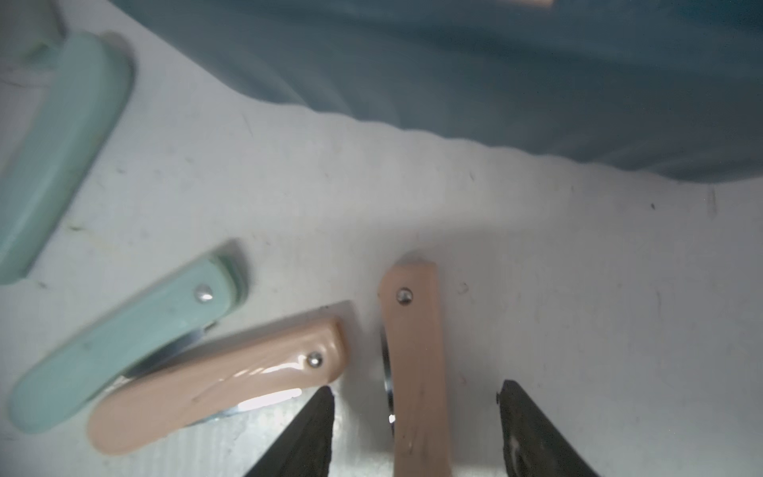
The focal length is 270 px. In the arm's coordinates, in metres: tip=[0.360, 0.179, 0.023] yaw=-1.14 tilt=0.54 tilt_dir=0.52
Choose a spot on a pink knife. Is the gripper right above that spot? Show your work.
Pink knife: pixel (412, 330)
Where the gripper would land: (405, 399)
Offset right in the picture ~ 0.002 m
Offset up in the picture ~ 0.022 m
Picture right, in the arm's axes = (cos(yaw), sin(yaw)) = (cos(-1.14), sin(-1.14)) = (0.418, -0.909)
Picture up, in the arm's axes = (-sin(yaw), cos(yaw)) = (0.909, 0.418)
Move = offset right * picture right + offset up * picture up = 0.002 * (0.418, -0.909) + 0.022 * (0.909, 0.418) = (0.021, 0.007) m
Target = tip + move = (0.360, 0.179) + (0.021, 0.007) = (0.381, 0.186) m
Length of the move = sqrt(0.021**2 + 0.007**2) = 0.022 m
Lined up (within 0.02 m)? 0.022 >= 0.02, so no
